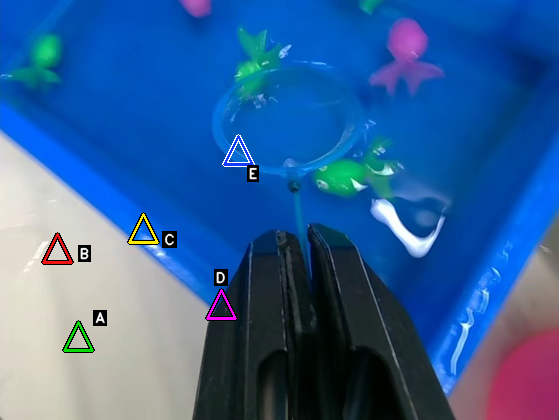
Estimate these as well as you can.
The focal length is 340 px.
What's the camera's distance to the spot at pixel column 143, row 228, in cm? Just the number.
12.5

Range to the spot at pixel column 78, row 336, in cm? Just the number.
20.5

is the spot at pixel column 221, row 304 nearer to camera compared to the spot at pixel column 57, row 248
yes

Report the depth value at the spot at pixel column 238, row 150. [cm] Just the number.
16.3

